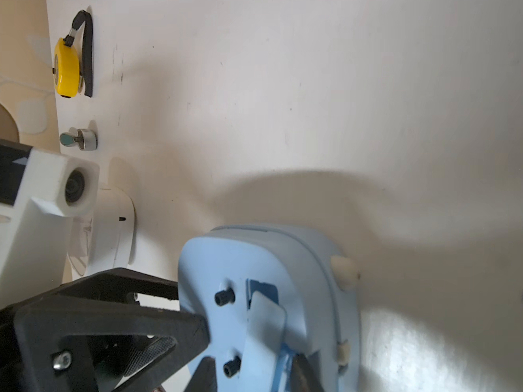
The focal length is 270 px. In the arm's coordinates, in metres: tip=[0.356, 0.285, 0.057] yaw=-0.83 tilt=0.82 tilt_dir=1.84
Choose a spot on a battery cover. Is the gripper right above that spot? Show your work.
Battery cover: pixel (263, 336)
Spot straight below the gripper: (265, 361)
Gap right in the image ~ -0.001 m
Gap up in the image ~ 0.009 m
Image right, in the arm's axes = (cos(yaw), sin(yaw)) = (cos(-0.83), sin(-0.83)) = (0.675, -0.738)
Image up, in the arm's axes = (-sin(yaw), cos(yaw)) = (0.738, 0.675)
Move = gap right * image right + gap up * image up = -0.001 * (0.675, -0.738) + 0.009 * (0.738, 0.675) = (0.006, 0.007) m
New position = tip + move = (0.356, 0.285) + (0.006, 0.007) = (0.362, 0.292) m
Distance to move = sqrt(0.006**2 + 0.007**2) = 0.009 m
Lined up (within 0.02 m)? 0.009 < 0.02, so yes
